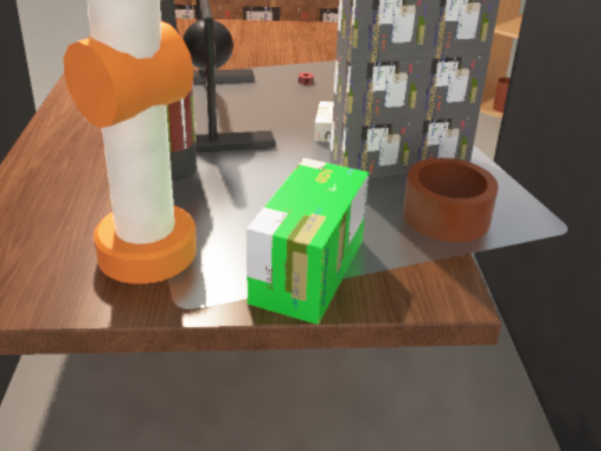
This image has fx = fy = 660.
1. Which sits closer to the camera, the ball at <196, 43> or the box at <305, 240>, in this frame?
box
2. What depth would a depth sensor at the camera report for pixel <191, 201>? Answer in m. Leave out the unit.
0.758
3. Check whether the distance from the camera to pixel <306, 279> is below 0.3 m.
Nope.
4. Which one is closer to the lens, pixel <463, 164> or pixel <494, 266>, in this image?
pixel <463, 164>
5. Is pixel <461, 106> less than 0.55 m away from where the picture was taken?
Nope.
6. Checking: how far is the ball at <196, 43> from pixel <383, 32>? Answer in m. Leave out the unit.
0.254
